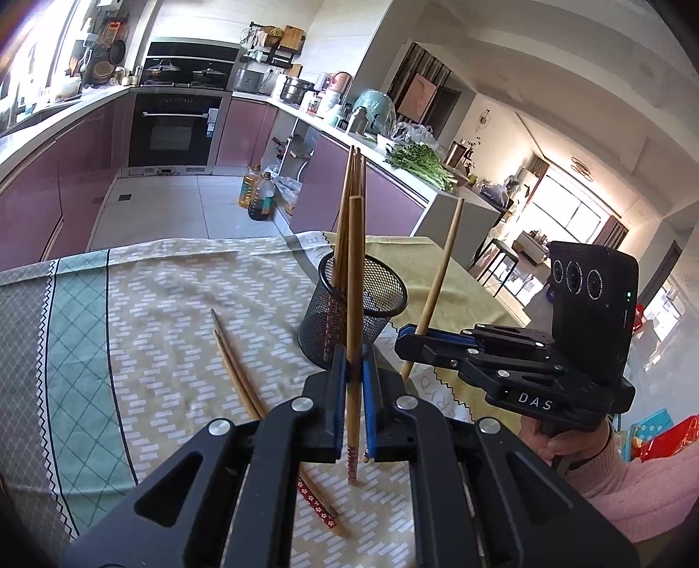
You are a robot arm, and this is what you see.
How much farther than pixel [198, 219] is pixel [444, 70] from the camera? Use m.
The gap is 1.40 m.

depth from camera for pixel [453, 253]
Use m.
Its depth is about 1.15 m.

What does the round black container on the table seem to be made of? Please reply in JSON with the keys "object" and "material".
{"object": "round black container", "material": "metal mesh"}

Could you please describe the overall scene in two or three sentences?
A gripper is working over a table covered with a patterned cloth, where some wooden chopsticks lie beside a black holder with more sticks in it. A second black gripper marked "DAS" is held by a person on the right. Behind the table is a kitchen with purple cabinets and cluttered countertops.

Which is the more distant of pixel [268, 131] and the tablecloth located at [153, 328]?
Pixel [268, 131].

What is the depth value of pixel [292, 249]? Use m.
Maybe 0.41 m.

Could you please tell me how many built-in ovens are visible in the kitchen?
One oven

